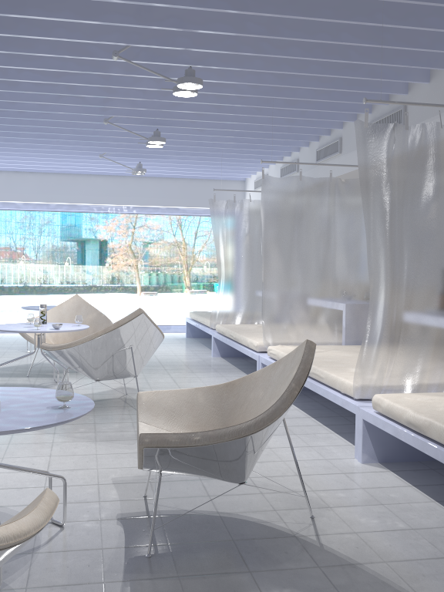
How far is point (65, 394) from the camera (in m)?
2.459
